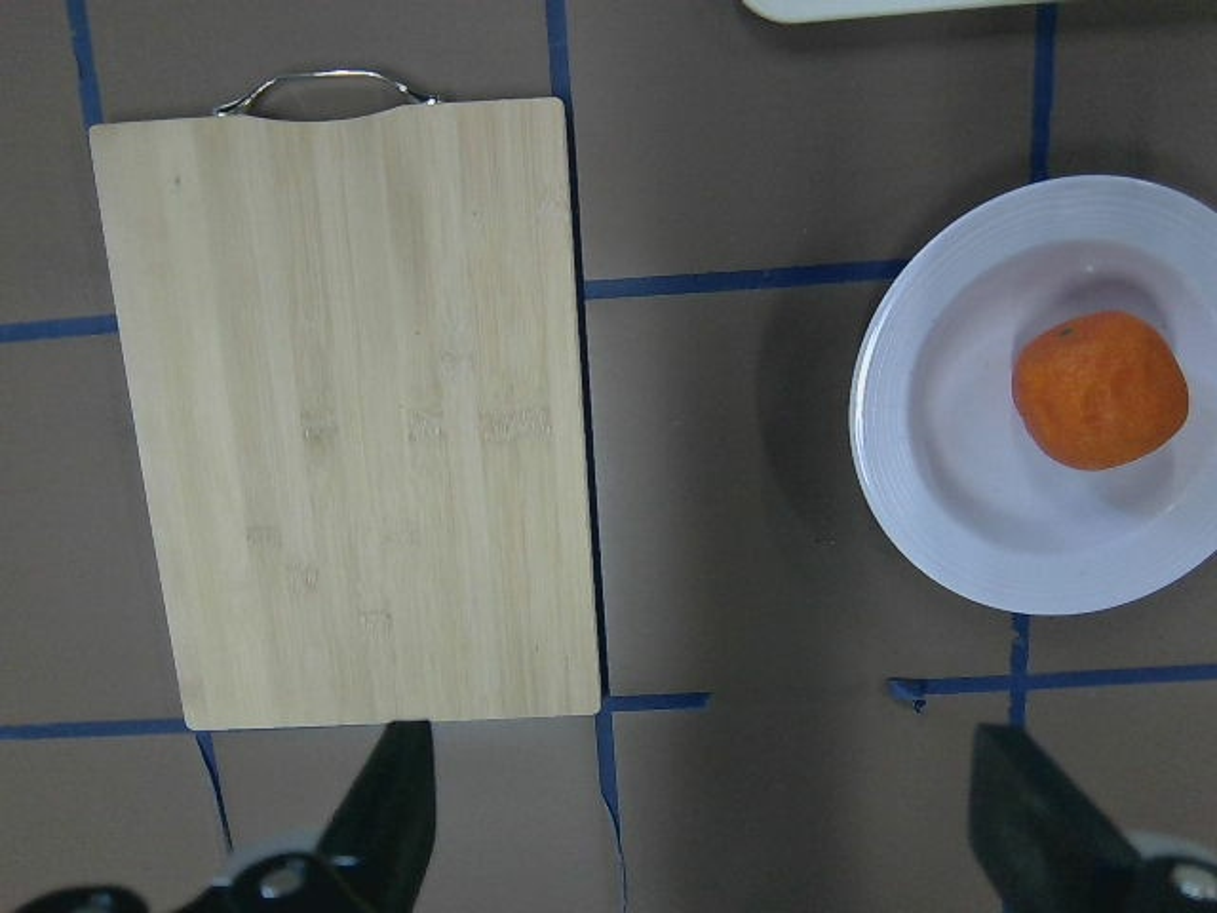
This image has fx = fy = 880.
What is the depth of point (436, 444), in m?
0.486
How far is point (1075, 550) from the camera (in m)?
0.485
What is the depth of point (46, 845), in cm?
54.5
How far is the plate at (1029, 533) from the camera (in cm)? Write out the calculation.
Physical size ~ 22.6 cm
Edges: (1033, 185), (1033, 613)
Apparent size = 613 - 185 = 428 px
Depth = focal length * physical size / apparent size = 880 * 22.6 / 428 = 46.5 cm
